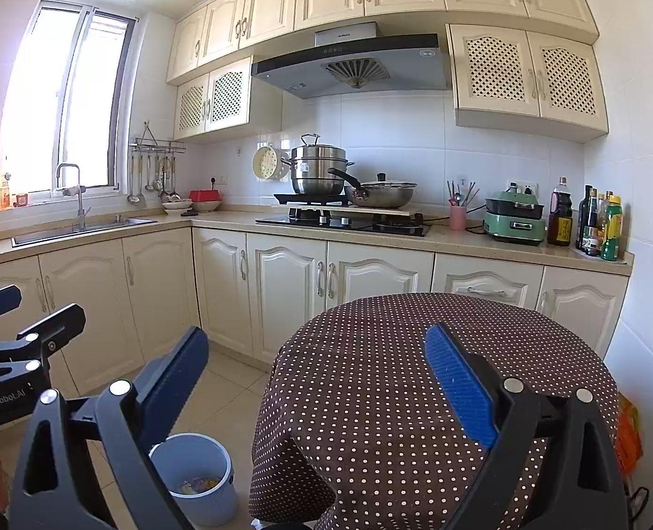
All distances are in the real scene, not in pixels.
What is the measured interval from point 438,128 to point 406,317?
1.185 meters

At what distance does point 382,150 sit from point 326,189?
1.358ft

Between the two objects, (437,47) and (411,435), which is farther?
(437,47)

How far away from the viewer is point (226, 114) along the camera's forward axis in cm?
150.0

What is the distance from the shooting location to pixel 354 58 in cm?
99.1

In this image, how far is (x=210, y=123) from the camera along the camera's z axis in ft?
5.151

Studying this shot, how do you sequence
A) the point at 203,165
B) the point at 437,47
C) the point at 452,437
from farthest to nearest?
the point at 203,165 → the point at 437,47 → the point at 452,437

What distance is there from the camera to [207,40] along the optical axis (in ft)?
4.300

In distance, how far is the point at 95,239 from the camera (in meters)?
0.933

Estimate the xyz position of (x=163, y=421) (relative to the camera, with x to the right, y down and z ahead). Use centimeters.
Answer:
(-5.0, 4.9, 6.9)

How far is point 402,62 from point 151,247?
144.5 centimetres

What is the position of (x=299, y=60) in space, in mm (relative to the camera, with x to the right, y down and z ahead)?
(-112, -900, 1037)

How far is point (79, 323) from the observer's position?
0.121m

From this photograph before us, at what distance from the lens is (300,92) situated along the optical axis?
58.40 inches

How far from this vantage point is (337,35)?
1042 mm

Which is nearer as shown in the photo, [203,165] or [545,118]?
[545,118]

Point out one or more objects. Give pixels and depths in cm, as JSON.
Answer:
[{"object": "round desk", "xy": [390, 333], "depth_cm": 49.1}]

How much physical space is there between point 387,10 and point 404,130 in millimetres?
663
